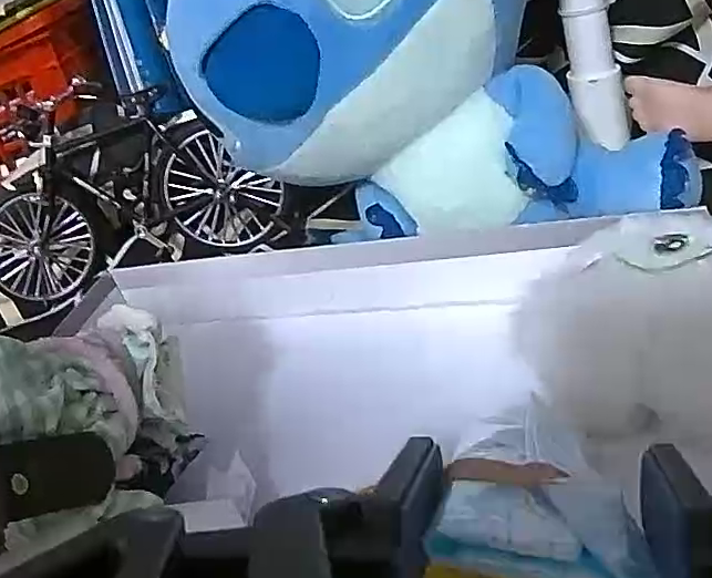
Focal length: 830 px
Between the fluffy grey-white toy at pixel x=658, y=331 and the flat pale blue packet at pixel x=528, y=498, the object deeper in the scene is the fluffy grey-white toy.
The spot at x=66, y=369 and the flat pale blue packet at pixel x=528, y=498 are 14.3 cm apart.
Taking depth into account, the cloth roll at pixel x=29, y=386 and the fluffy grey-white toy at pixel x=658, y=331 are 17.4 cm apart.
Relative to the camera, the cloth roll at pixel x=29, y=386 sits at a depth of 21.2 cm.
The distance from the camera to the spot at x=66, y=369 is 22.7 cm.
